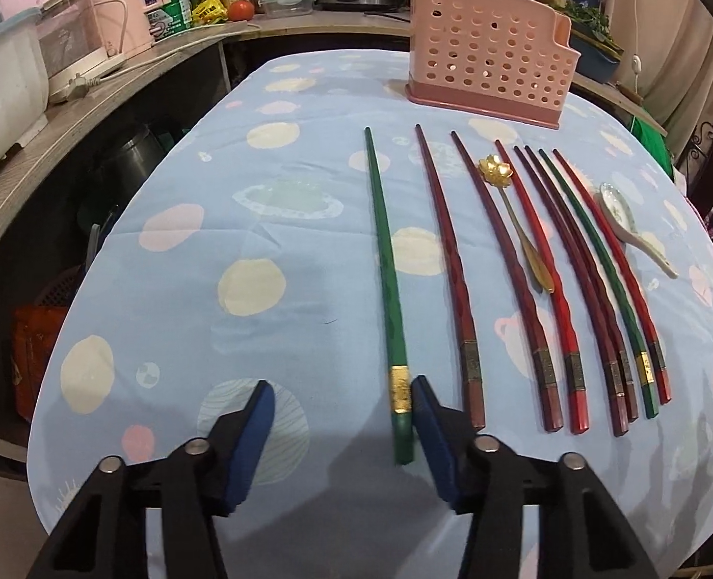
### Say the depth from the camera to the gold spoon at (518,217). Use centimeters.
Around 18.5 cm.

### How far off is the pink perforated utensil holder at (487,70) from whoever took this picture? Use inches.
It's roughly 9.3 in from the lens.

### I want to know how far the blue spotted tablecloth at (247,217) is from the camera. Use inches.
It's about 7.0 in away.

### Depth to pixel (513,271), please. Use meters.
The depth is 0.156 m.

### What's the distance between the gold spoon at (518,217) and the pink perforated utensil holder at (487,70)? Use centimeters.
Somewhere around 18.2 cm.

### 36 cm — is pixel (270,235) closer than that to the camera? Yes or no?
Yes.

